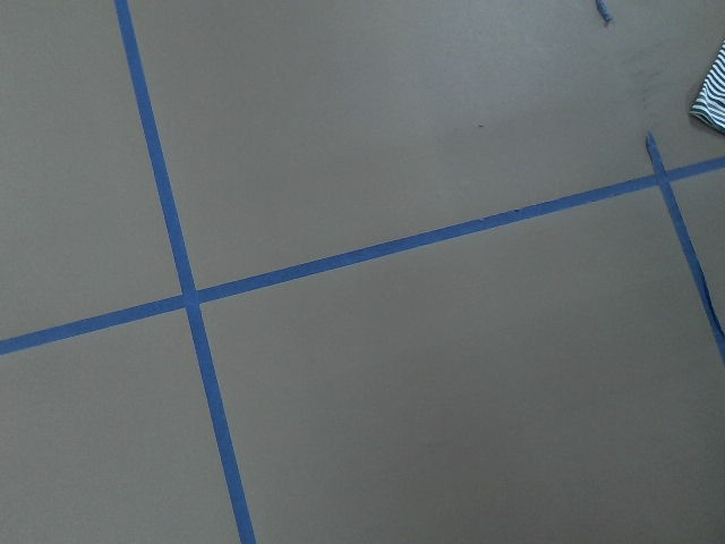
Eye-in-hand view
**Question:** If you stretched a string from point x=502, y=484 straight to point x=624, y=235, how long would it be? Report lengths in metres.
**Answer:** Approximately 0.225m

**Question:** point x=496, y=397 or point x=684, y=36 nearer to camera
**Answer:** Point x=496, y=397

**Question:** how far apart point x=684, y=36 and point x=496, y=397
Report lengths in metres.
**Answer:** Approximately 0.370m

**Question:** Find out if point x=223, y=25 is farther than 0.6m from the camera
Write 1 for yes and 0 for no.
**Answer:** 0

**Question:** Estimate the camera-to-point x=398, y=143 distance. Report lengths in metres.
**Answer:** Approximately 0.428m

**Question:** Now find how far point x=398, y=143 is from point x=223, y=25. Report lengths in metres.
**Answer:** Approximately 0.170m

